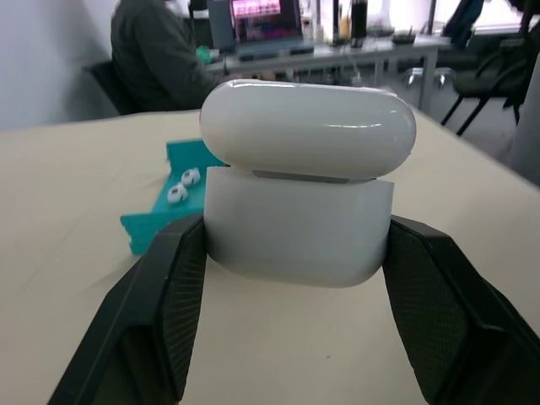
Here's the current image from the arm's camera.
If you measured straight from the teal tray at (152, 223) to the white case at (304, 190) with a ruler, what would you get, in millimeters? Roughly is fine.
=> About 179 mm.
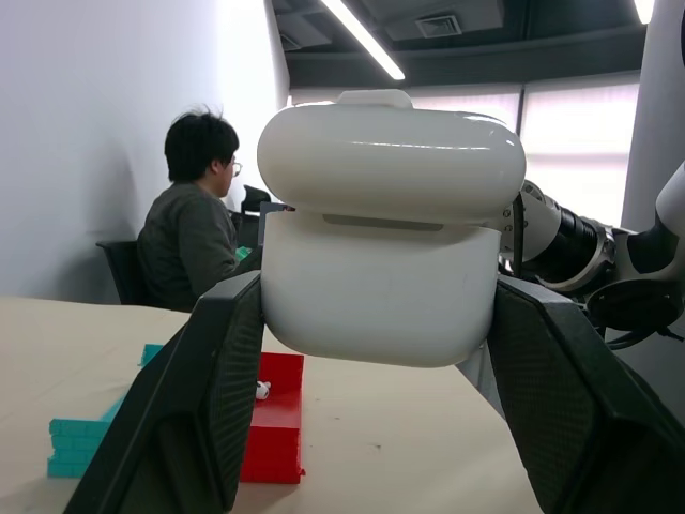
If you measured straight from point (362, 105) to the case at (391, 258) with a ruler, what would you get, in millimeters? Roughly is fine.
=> About 30 mm.
